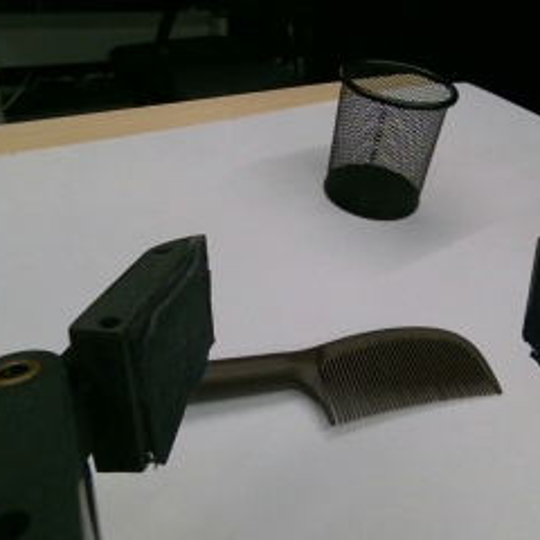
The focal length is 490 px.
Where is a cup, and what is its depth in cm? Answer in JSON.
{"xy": [381, 163], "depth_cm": 36.4}
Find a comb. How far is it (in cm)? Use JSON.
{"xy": [376, 372], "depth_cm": 26.6}
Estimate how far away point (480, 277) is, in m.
0.359
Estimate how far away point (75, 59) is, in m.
1.483
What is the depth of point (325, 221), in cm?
38.2
